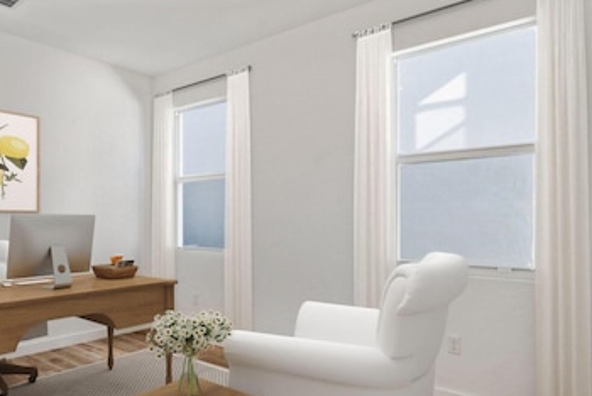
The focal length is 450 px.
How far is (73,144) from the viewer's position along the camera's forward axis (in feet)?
13.5

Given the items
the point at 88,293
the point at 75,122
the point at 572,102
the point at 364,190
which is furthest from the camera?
the point at 75,122

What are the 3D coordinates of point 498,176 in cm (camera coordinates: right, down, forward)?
(121, -12, 316)

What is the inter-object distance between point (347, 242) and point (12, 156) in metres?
2.90

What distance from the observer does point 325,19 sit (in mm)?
3834

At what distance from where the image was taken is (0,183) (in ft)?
11.3

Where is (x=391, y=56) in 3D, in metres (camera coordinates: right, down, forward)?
(0.63, -0.99, 3.48)

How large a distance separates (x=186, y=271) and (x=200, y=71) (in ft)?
6.79

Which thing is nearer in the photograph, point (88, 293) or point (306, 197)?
point (88, 293)

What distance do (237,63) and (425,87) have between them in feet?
5.78

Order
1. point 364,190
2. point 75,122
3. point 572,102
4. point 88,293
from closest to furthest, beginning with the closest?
1. point 88,293
2. point 572,102
3. point 364,190
4. point 75,122

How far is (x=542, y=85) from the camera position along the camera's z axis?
9.67ft

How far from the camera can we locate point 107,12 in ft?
11.2

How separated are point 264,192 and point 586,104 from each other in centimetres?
223

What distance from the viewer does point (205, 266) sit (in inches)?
176

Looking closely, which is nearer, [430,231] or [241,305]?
[430,231]

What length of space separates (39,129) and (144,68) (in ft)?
4.61

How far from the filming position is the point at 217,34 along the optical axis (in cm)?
402

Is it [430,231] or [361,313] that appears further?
[430,231]

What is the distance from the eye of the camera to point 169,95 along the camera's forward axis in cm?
479

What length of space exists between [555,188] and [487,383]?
4.01 ft

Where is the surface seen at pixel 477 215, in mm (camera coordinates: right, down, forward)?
(1117, 123, 3214)

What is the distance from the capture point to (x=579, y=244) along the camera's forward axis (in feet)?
9.22
